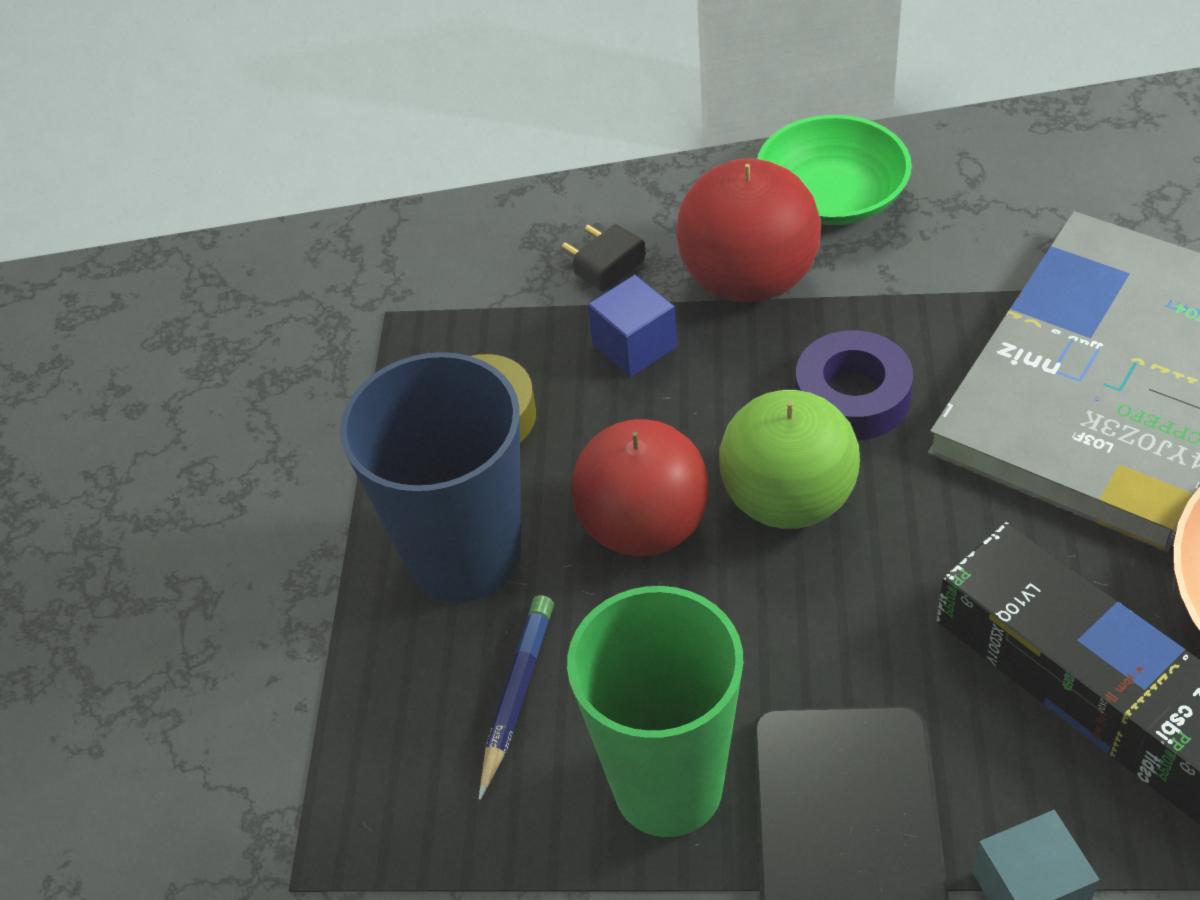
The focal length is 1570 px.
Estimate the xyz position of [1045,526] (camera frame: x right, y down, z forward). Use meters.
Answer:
(0.217, 0.037, 0.766)

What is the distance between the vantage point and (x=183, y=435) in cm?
85.2

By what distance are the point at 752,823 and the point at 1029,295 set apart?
334 mm

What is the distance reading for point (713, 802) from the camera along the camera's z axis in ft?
2.205

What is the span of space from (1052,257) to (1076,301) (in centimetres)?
3.5

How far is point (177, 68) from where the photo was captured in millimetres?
2594

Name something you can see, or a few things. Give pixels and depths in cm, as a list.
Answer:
- cup [659,685]: 67.7 cm
- pencil [515,688]: 72.2 cm

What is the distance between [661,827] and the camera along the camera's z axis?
2.201ft

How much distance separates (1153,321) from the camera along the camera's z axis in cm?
82.0

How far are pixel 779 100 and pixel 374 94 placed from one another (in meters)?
0.660

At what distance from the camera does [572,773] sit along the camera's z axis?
2.307ft

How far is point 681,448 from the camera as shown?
0.744 m

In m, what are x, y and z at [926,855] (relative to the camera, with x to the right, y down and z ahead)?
(0.136, 0.169, 0.657)

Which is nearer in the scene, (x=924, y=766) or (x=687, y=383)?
(x=924, y=766)

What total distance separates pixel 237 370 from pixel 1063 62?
187.2cm

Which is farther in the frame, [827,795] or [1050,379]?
[1050,379]

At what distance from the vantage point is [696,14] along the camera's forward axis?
2.570 meters

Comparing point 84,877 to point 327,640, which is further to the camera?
point 327,640
